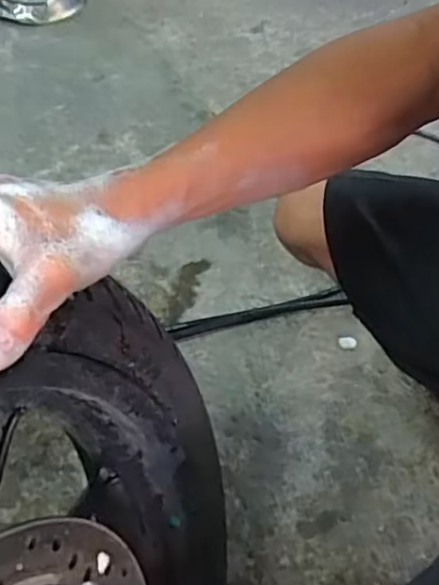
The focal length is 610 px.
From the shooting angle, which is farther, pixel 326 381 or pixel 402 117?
pixel 326 381

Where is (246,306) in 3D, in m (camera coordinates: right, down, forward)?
(0.039, 0.019, 0.872)

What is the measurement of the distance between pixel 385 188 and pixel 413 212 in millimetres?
36

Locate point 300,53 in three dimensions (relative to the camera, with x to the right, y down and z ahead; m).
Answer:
(0.180, -0.536, 1.306)

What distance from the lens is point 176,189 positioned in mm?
337

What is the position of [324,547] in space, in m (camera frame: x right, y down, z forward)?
(0.110, 0.264, 0.665)

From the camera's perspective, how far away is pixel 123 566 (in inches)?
15.52

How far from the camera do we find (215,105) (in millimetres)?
1190

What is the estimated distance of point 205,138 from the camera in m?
0.342

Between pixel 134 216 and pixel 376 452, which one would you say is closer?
pixel 134 216

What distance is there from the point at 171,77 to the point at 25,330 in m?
1.095

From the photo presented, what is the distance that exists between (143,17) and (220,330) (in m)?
0.945

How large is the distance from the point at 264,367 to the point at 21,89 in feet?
2.687

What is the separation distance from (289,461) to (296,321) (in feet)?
0.642

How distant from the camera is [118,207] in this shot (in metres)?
0.327

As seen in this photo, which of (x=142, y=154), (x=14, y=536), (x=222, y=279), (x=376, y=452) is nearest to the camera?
(x=14, y=536)

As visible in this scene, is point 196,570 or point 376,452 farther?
point 376,452

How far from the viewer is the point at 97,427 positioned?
16.35 inches

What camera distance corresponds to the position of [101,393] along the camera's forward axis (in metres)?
0.373

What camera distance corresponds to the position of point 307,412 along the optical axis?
0.763 m

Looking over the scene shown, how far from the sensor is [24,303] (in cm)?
27.1

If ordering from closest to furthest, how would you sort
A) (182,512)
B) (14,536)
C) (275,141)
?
(14,536) → (275,141) → (182,512)

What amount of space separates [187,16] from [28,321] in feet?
4.322
